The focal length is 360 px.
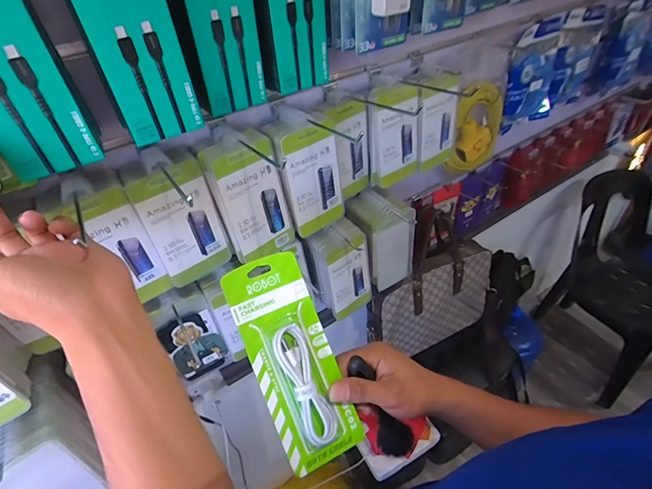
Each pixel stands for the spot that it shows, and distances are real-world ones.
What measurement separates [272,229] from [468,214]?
644 mm

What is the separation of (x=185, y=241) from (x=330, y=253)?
9.04 inches

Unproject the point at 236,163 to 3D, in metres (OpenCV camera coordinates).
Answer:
(-0.113, -0.101, 0.452)

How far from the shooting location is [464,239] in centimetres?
101.9

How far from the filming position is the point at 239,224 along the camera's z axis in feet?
1.599

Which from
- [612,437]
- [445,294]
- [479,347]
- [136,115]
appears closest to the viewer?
[612,437]

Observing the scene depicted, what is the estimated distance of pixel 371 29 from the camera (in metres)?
0.428

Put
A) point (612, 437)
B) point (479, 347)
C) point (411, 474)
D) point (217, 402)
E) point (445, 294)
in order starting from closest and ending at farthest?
point (612, 437), point (217, 402), point (445, 294), point (479, 347), point (411, 474)

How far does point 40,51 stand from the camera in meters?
0.280

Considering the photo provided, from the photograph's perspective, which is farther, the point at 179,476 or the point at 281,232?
the point at 281,232

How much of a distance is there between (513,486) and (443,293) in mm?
694

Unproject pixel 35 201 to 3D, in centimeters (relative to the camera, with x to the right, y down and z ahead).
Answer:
(-33.0, -4.9, 41.0)

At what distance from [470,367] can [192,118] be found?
3.380 ft

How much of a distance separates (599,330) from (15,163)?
2.032 m

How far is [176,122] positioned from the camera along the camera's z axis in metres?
0.365

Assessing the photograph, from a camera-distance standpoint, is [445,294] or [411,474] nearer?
[445,294]

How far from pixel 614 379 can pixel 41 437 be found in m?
1.641

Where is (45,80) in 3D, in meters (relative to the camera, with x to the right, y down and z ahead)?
(-0.226, -0.132, 0.291)

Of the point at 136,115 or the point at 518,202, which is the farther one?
the point at 518,202

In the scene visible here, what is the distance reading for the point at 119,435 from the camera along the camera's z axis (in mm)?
258

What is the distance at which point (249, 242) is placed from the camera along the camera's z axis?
0.507 m

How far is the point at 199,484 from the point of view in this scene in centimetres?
26.7

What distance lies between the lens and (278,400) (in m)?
0.345
